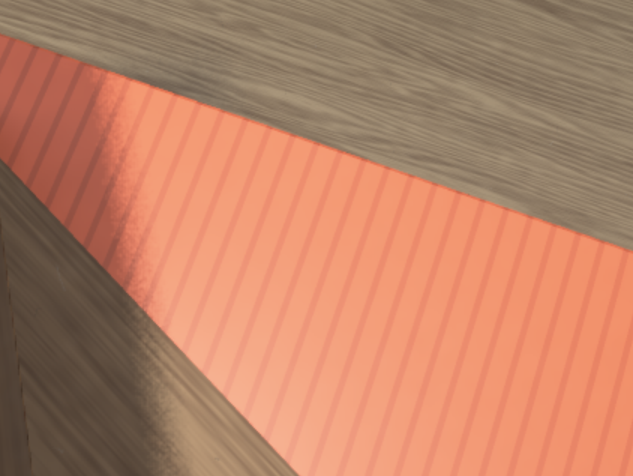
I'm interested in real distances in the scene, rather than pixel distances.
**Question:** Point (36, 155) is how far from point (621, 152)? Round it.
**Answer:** 95 centimeters

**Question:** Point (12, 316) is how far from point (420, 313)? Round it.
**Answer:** 19 centimeters

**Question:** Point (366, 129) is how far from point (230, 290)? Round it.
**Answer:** 84 centimeters

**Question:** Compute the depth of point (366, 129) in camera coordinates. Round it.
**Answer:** 148 centimeters

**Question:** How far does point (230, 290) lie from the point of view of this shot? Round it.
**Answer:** 65 centimeters

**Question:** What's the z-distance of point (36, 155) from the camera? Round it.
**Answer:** 66 centimeters

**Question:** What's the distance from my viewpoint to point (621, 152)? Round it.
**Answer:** 149 centimeters

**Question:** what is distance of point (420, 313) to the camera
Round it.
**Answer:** 65 centimeters

